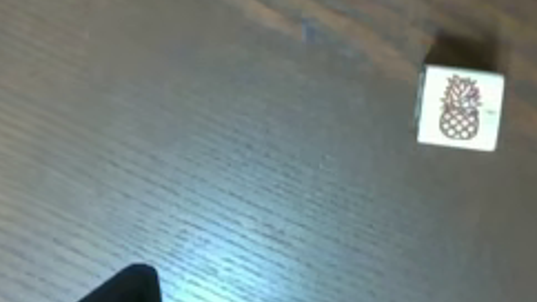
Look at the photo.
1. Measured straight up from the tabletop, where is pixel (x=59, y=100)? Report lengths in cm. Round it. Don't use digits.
zero centimetres
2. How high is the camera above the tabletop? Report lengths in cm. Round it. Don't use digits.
thirty-one centimetres
